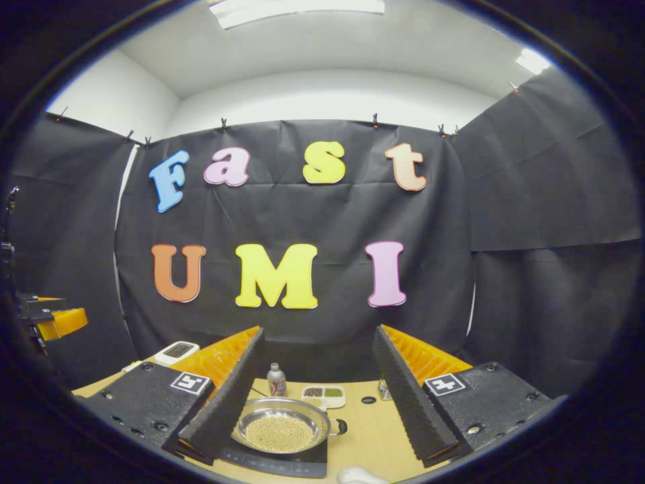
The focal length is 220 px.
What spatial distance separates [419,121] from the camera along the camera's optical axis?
1.06 metres

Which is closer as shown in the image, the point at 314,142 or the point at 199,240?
the point at 199,240

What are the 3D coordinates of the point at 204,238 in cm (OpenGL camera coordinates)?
(-52.9, 1.9, -87.0)

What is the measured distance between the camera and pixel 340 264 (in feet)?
2.83

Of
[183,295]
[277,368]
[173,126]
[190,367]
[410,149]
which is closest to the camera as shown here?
[190,367]

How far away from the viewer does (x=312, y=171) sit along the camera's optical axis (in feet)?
3.13

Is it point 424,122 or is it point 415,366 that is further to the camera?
point 424,122

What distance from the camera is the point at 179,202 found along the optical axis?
89.5 cm

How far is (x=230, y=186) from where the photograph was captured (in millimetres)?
927

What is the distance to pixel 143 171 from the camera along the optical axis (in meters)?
0.90

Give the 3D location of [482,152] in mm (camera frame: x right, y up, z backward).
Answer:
(764, 490, -721)

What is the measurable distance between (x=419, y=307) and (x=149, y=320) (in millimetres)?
1300

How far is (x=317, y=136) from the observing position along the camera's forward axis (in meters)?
1.00

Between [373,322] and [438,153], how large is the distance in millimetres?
981

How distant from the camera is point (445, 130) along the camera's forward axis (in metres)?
1.04

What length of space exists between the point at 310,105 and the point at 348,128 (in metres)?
0.38

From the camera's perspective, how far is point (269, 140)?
1.00 metres

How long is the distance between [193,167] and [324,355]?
122.3cm

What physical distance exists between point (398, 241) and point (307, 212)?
16.02 inches

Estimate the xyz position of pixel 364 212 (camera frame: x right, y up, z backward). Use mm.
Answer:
(178, 144, -898)

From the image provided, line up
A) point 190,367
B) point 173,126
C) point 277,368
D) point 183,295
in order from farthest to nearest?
point 173,126, point 183,295, point 277,368, point 190,367

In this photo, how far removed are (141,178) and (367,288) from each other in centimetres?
142.3

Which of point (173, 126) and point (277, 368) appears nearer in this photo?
point (277, 368)
